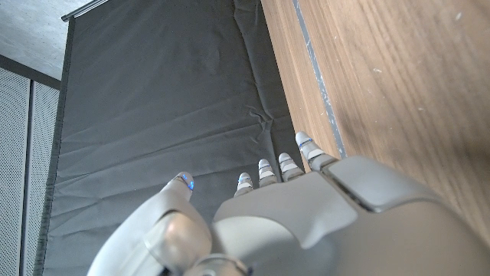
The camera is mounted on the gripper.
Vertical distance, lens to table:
9.8 cm
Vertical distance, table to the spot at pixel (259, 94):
7.6 cm
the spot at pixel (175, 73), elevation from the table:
34.6 cm
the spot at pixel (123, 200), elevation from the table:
55.0 cm
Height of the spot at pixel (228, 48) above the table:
14.2 cm
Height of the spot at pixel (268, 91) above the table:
4.5 cm
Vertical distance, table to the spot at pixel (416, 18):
0.0 cm
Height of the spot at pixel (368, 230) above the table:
7.4 cm
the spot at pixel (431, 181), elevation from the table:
0.0 cm
